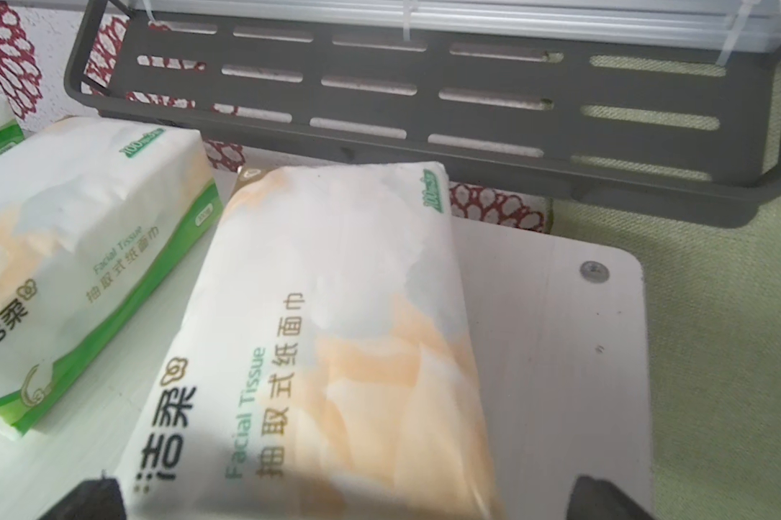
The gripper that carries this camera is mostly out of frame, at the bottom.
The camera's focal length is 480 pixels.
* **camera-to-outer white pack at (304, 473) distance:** 4 in
